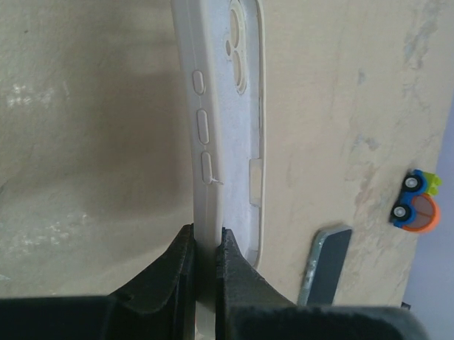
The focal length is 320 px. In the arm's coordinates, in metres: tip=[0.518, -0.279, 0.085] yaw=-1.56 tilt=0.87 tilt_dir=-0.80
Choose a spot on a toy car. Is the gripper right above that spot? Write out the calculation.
Toy car: at (415, 203)
Where the gripper would land: (143, 195)
Offset right in the image ≈ 0.433 m
Offset up in the image ≈ -0.102 m
Image right, in the arm's axes = (cos(yaw), sin(yaw)) = (cos(-1.56), sin(-1.56)) = (0.011, -1.000)
Image up, in the arm's axes = (-sin(yaw), cos(yaw)) = (1.000, 0.011)
Move = offset right × image right + offset up × image up = 0.433 × (0.011, -1.000) + (-0.102) × (1.000, 0.011) = (-0.097, -0.434) m
Goal = tip + move = (0.518, -0.279) + (-0.097, -0.434) = (0.421, -0.713) m
Length of the move = √((-0.097)² + (-0.434)²) = 0.445 m
Lined up (within 0.02 m)? 0.445 ≥ 0.02, so no
